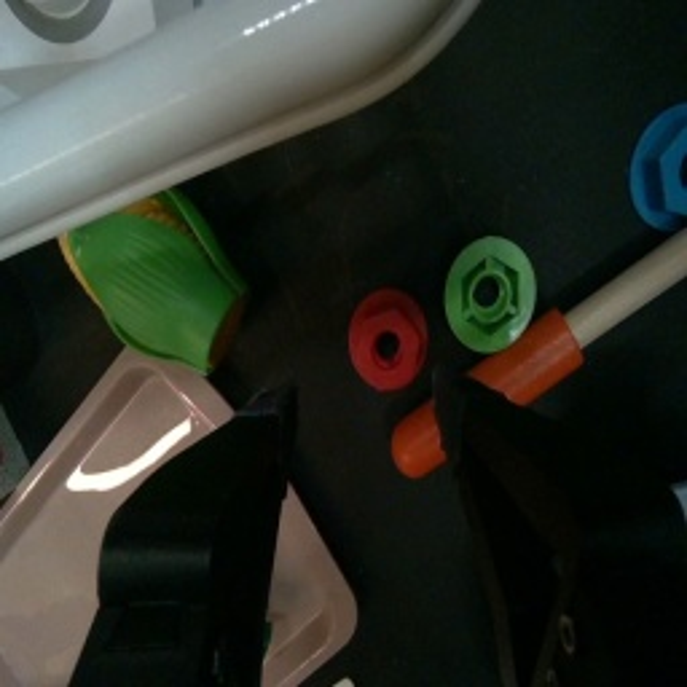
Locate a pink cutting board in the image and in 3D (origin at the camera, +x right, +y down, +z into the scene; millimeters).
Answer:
(68, 559), at (-154, 91, 231)

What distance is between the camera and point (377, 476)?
20.2 cm

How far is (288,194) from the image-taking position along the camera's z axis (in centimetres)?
17.9

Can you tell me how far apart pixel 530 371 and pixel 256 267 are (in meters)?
0.119

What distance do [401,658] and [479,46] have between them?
219 mm

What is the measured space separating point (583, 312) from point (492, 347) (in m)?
0.037

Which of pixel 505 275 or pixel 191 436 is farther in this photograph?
pixel 191 436

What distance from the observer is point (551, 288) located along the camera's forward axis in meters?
0.174

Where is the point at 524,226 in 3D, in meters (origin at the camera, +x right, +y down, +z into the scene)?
(0.073, -0.035, 0.171)

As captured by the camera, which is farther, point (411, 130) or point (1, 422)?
point (1, 422)

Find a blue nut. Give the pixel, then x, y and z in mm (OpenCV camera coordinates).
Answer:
[664,170], at (116, -47, 152)

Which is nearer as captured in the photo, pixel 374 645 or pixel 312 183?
pixel 312 183

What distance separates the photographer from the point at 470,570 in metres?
0.206

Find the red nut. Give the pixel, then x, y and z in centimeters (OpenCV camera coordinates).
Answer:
(387, 342), at (1.8, 0.0, 18.4)

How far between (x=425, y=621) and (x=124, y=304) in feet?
0.589

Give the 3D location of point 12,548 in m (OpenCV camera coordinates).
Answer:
(-0.187, 0.087, 0.234)

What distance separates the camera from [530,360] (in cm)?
16.4

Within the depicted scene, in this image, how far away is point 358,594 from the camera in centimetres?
21.6

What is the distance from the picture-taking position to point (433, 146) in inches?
6.66

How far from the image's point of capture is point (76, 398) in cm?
21.2

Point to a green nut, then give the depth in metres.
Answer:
(492, 283), 0.170 metres
